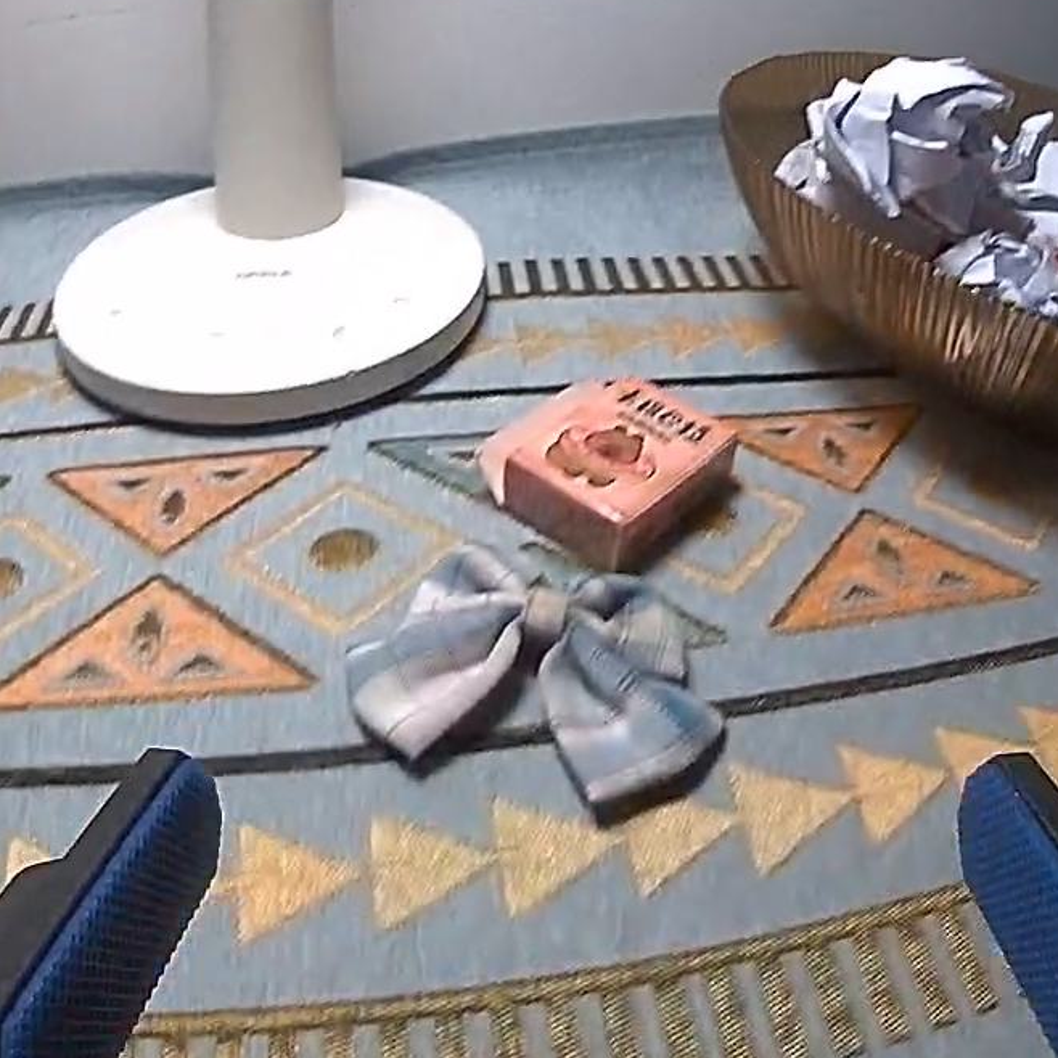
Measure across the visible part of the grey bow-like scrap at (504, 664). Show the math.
True size ≈ 7.7 cm
Endpoints: (388, 636), (718, 718)
Apparent size = √((718 − 388)² + (718 − 636)²) = 340 px
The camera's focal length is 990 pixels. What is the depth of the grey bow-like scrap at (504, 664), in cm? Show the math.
Depth = focal length × true size ÷ apparent size = 990 × 7.7 ÷ 340 = 22.4 cm
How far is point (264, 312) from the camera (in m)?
0.313
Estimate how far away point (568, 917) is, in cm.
18.4
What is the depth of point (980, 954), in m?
0.180
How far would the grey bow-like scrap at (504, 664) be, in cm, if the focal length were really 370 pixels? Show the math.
Depth = focal length × true size ÷ apparent size = 370 × 7.7 ÷ 340 = 8.4 cm
